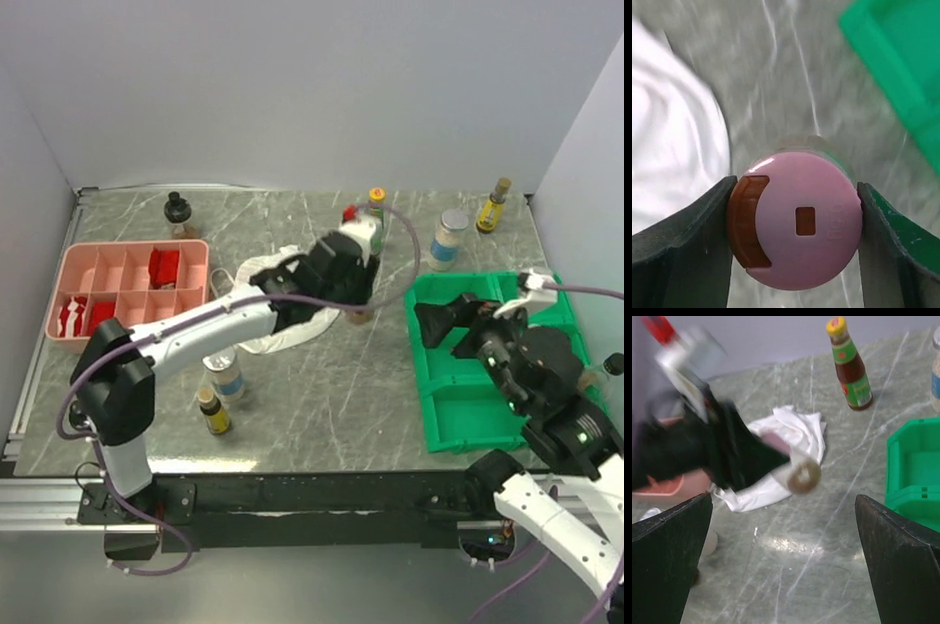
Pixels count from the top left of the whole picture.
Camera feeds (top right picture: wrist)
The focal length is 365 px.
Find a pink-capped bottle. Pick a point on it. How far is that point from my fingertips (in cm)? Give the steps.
Where the fingertips would meet: at (800, 189), depth ≈ 14.9 cm
Pink-capped bottle: at (795, 219), depth ≈ 12.4 cm
Ahead = object depth - fingertip depth = 12.4 - 14.9 = -2.5 cm
Right of the fingertips ≈ -0.1 cm
Down from the fingertips ≈ 0.7 cm
Straight-line distance = √(ahead² + right² + down²) = √((-2.5)² + (-0.1)² + 0.7²) = 2.6 cm
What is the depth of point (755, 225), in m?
0.124
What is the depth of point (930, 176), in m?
0.344
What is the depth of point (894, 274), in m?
0.077
